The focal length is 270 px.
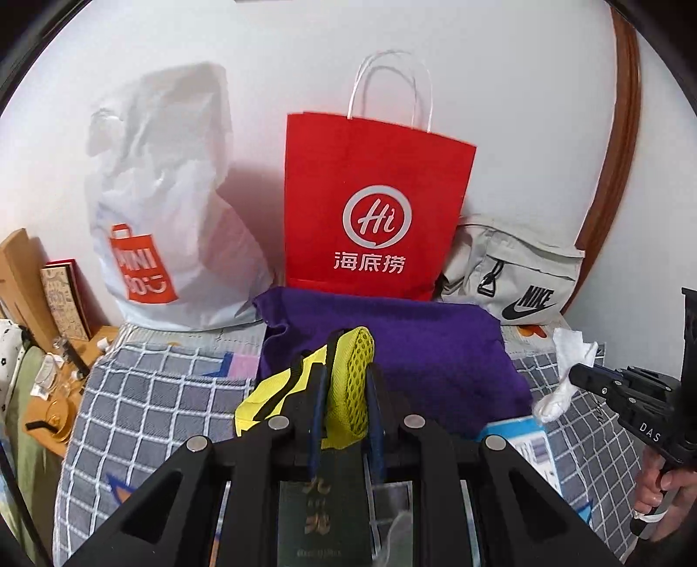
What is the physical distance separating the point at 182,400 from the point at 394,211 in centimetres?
33.9

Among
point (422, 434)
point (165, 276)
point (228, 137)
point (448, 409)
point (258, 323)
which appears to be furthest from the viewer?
point (258, 323)

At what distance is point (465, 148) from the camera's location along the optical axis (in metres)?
0.259

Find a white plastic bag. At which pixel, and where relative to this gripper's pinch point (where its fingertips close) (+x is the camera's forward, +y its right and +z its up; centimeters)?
[165, 210], offset (6.6, -16.5, 12.1)

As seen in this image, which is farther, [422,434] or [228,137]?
[228,137]

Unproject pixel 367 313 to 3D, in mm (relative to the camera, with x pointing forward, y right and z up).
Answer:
(388, 33, -15)

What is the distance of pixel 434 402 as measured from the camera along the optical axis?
30.1 cm

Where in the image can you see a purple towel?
(435,349)

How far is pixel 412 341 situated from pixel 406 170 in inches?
9.05

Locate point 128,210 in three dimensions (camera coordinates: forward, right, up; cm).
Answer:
(18.2, -20.6, 8.9)

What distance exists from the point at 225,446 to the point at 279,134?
39.6 centimetres

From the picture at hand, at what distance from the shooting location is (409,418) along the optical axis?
0.254ft

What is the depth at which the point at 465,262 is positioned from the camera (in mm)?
397

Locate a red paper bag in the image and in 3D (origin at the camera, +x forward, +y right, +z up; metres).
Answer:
[374,183], at (0.284, 0.035, 0.136)

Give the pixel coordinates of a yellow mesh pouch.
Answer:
(348,375)

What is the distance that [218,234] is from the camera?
252mm

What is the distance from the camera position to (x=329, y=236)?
32.8cm

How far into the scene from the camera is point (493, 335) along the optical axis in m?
0.360

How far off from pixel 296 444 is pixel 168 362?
11.95 inches

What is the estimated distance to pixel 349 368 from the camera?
0.111 m

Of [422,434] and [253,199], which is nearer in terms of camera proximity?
[422,434]
